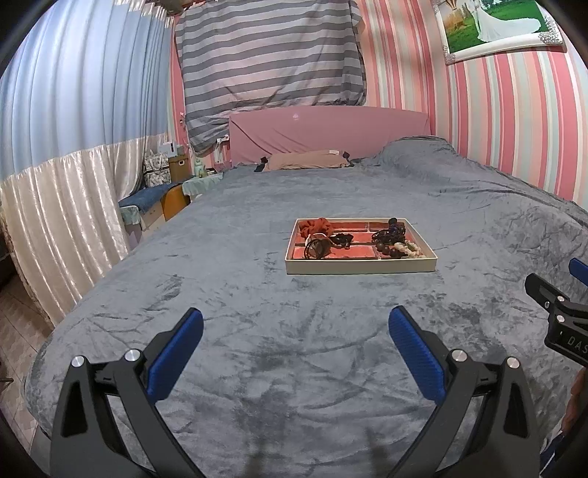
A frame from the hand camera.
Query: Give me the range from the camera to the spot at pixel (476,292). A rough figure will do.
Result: 14 inches
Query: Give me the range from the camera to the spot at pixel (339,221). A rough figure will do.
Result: 26 inches
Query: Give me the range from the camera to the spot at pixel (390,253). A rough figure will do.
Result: 20 inches
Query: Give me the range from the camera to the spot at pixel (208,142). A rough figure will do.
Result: 78 inches
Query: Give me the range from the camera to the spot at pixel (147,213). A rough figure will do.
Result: 61 inches
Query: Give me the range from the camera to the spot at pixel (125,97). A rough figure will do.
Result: 49 inches
